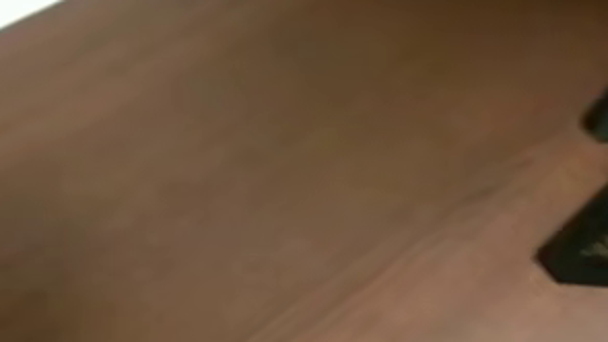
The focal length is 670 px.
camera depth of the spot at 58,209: 50.8 cm
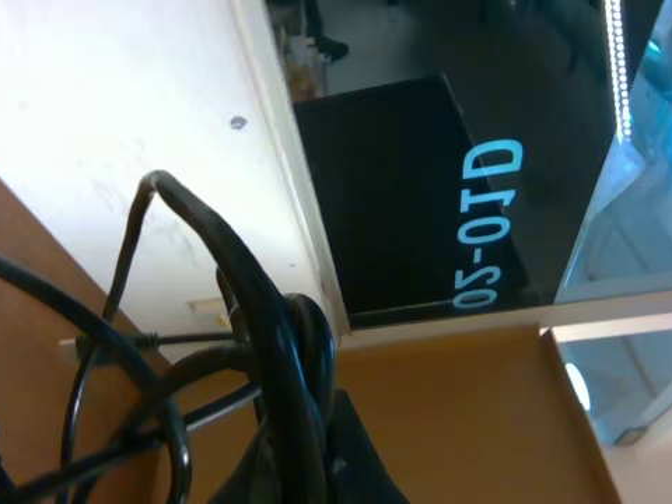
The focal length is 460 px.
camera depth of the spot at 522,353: 90.6 cm
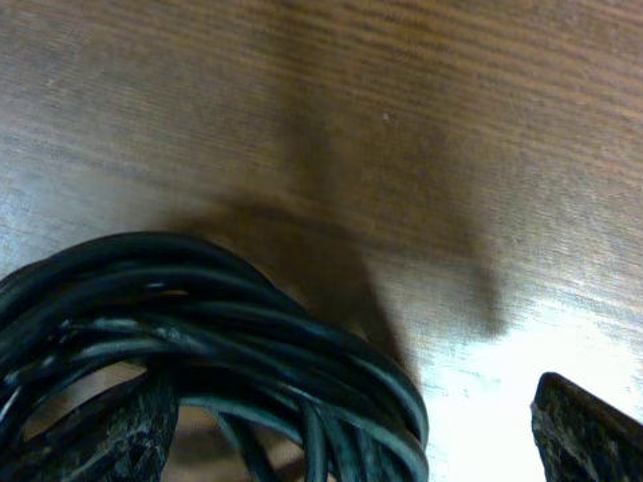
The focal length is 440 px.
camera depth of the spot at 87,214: 11.4 cm
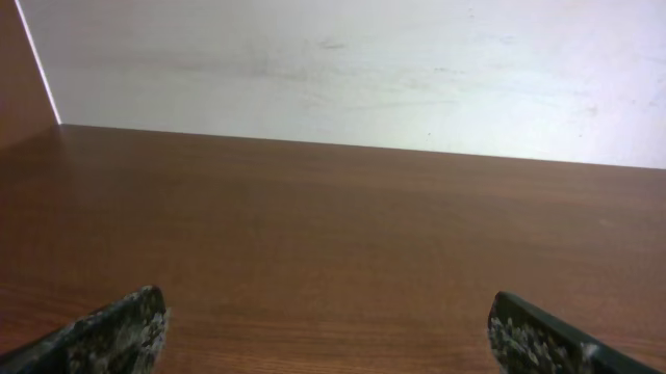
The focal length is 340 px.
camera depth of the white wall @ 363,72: 56.5 cm
